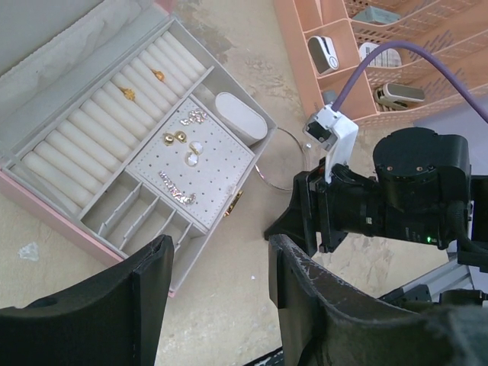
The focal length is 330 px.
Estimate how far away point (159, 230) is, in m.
0.291
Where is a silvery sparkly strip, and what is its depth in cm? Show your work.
Location: (186, 200)
Endpoints: (162, 180), (192, 202)
Size in pixels = √((192 - 162)² + (202 - 180)²) = 37 px
True size ≈ 3.5 cm
Depth = focal length × true size / size in pixels = 330 × 3.5 / 37 = 31.2 cm
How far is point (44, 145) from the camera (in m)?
0.262
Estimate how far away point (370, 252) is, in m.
0.573
